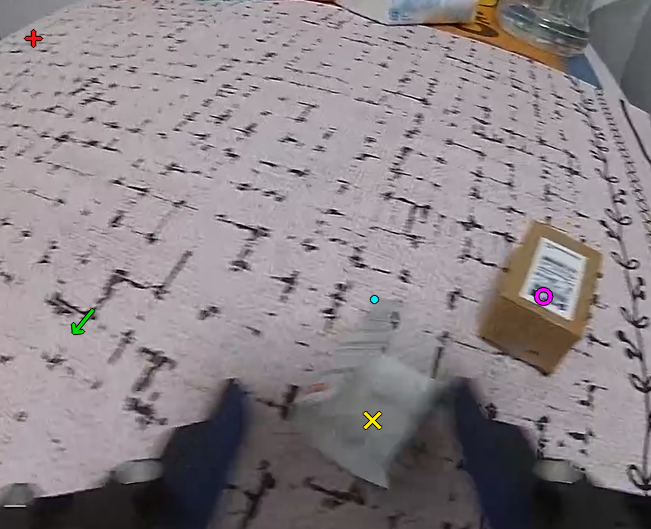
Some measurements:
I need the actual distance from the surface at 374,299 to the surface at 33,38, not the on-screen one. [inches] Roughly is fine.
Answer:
18 inches.
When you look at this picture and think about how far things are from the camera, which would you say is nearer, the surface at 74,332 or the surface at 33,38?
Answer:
The surface at 74,332.
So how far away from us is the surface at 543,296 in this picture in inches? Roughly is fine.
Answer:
5 inches.
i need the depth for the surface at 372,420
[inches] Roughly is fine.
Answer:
5 inches.
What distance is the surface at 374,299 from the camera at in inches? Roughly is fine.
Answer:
6 inches.
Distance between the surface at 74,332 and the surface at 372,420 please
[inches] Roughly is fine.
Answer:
4 inches.
